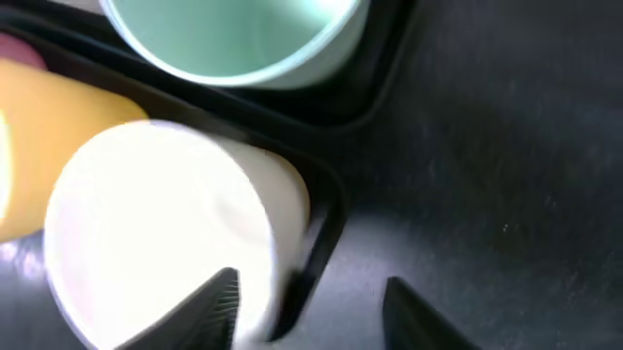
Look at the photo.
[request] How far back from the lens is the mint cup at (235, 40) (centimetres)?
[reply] 14.7 cm or so.
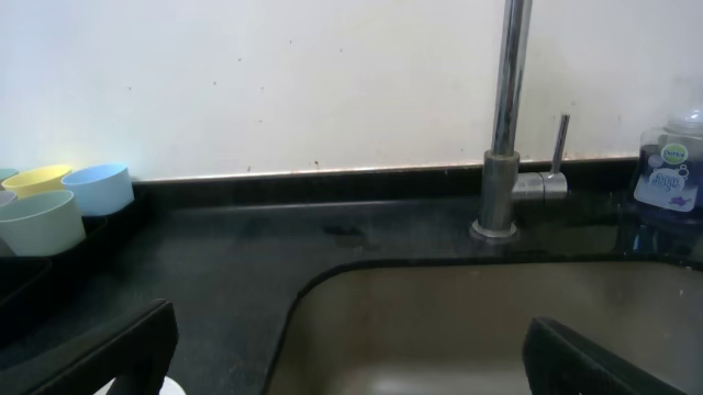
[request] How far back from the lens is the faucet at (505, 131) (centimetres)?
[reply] 37.4 cm or so.
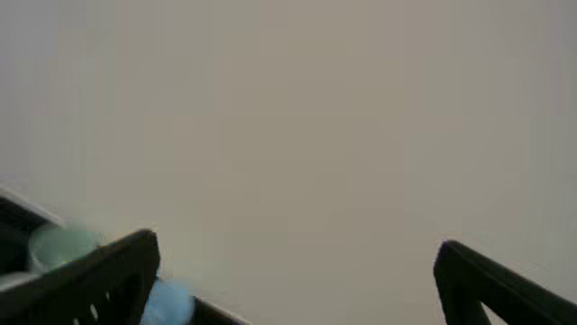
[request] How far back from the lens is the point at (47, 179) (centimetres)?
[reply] 45.1 cm or so.
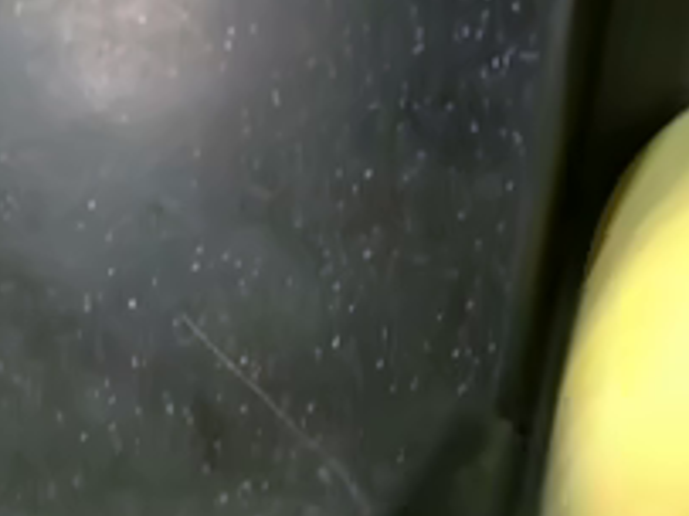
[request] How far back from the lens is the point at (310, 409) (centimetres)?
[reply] 16.6 cm or so.
